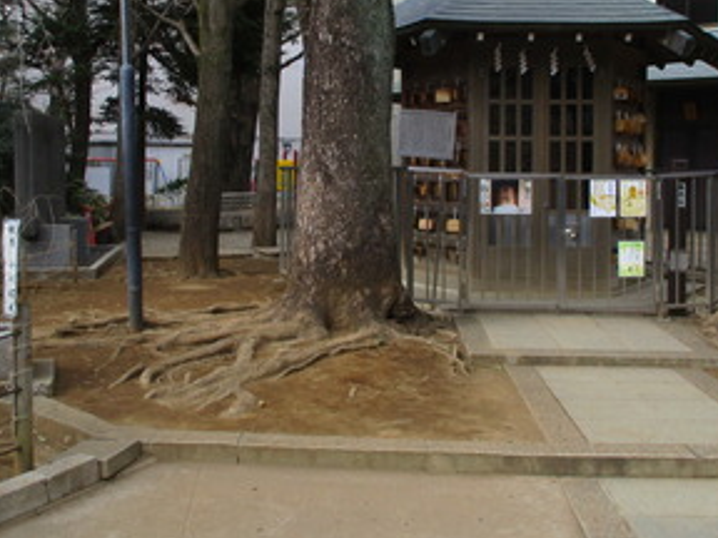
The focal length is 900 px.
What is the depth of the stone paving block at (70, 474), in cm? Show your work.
Edge pixels: (45, 483), (98, 464)
True size ≈ 30.8 cm
Size in pixels = √((98 − 45)² + (483 − 464)²) = 56 px
Distance = focal length × true size / size in pixels = 900 × 30.8 / 56 = 495.0 cm
